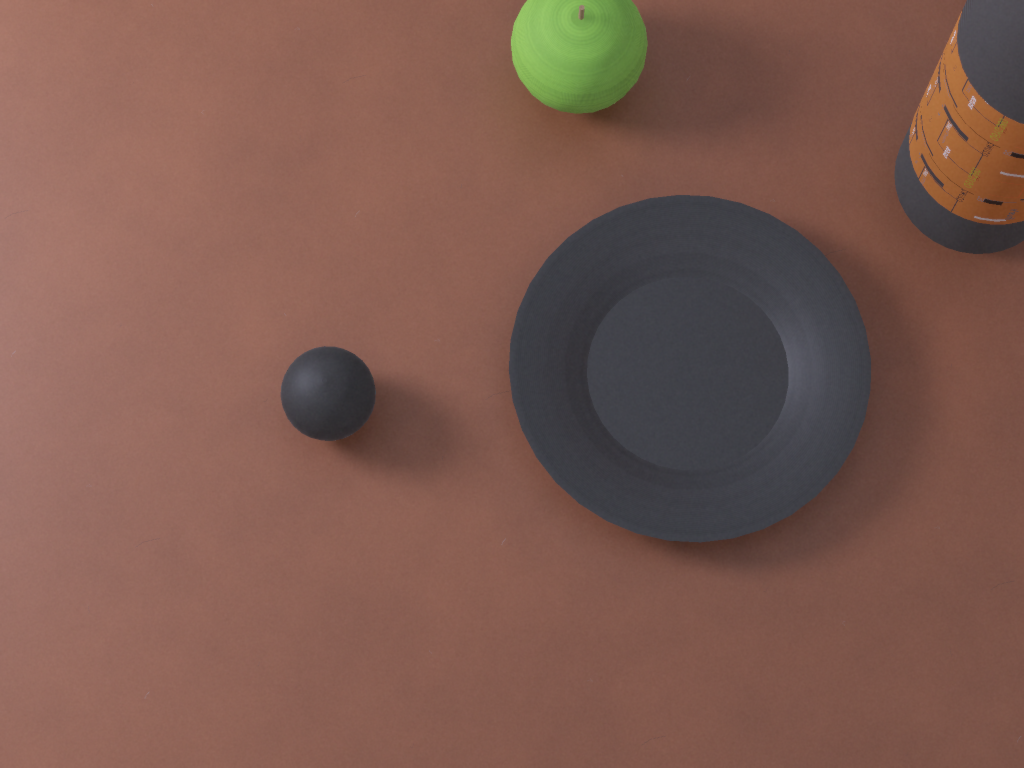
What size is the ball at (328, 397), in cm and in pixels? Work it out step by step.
True size ≈ 4.2 cm
Edge pixels: (328, 346), (328, 440)
Size in the image = 440 − 346 = 94 px
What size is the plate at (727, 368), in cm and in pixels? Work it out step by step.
True size ≈ 16.4 cm
Edge pixels: (509, 368), (870, 368)
Size in the image = 870 − 509 = 361 px
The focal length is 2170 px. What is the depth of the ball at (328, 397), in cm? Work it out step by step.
Distance = focal length × true size ÷ size in the image = 2170 × 4.2 ÷ 94 = 97.0 cm
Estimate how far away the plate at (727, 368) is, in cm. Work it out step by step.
Distance = focal length × true size ÷ size in the image = 2170 × 16.4 ÷ 361 = 98.6 cm
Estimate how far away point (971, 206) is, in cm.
96.6
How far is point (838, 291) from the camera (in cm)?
99.7
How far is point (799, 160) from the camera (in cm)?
103.2
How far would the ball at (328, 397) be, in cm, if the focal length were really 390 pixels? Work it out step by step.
Distance = focal length × true size ÷ size in the image = 390 × 4.2 ÷ 94 = 17.4 cm
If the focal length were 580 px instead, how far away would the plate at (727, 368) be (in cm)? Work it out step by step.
Distance = focal length × true size ÷ size in the image = 580 × 16.4 ÷ 361 = 26.3 cm
